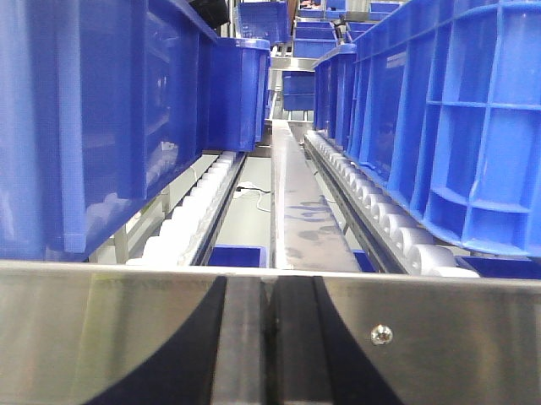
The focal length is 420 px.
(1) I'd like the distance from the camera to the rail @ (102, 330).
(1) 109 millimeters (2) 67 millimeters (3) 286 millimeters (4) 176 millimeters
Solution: (4)
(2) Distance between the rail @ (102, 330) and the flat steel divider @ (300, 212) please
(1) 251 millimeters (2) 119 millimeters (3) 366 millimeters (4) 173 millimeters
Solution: (4)
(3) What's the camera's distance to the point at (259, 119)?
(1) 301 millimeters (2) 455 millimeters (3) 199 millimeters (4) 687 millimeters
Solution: (4)
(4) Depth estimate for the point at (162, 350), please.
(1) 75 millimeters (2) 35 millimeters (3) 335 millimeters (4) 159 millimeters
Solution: (1)
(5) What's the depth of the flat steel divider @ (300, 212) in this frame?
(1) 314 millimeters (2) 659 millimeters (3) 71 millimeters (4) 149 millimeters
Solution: (1)
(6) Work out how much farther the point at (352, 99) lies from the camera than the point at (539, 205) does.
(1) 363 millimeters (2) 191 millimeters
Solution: (1)
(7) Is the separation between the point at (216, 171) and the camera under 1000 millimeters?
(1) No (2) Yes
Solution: (2)
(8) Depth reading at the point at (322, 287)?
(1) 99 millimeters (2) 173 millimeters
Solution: (1)
